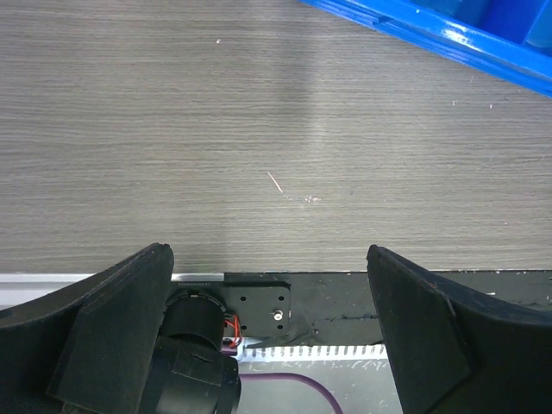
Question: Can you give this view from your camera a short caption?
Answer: Gripper over a table with a blue container

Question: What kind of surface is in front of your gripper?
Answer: It's a flat, greyish-brown surface with a wood-grain pattern.

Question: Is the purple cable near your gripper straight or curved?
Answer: The purple cable is curved, bending in an arc.

Question: I need to line up with the tray at [448, 29]. How far sideways? Measure in metres. Roughly is fine. Use a full sentence.
Answer: In the left-right direction, the tray at [448, 29] is displaced from the claw by 0.10 m to the right.

